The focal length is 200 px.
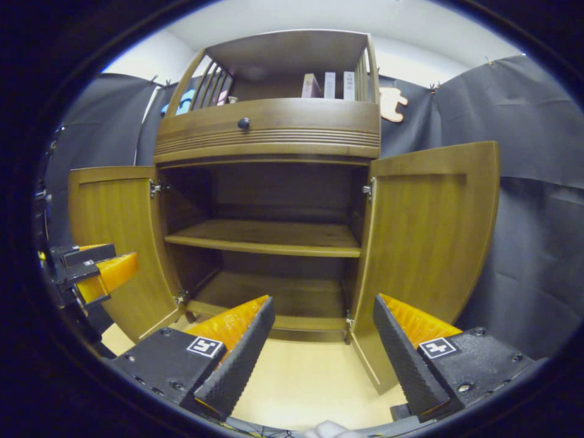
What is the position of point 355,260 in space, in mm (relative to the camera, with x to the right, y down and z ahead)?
(146, 109, 424)

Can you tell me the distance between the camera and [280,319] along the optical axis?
0.476 metres

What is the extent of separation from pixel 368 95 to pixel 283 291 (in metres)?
0.716

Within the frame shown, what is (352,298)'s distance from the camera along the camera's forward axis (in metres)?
0.415

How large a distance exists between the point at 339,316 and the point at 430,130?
999mm

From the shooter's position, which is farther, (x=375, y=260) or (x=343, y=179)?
(x=343, y=179)

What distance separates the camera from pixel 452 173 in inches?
4.57

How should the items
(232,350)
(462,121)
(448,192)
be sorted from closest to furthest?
1. (232,350)
2. (448,192)
3. (462,121)

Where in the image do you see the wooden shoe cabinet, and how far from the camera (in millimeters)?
(268, 139), 332 millimeters

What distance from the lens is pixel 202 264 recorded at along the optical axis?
62.0 centimetres

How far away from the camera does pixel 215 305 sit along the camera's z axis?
0.513 meters

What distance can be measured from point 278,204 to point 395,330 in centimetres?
62.3

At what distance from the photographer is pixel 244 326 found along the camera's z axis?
99mm

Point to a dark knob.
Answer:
[243,124]

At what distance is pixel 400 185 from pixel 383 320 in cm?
18.6

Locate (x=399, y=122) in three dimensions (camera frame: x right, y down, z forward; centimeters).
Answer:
(50.2, -54.7, 73.3)

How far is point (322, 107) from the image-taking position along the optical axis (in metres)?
0.308

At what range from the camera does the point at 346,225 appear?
608mm

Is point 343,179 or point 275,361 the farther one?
point 343,179
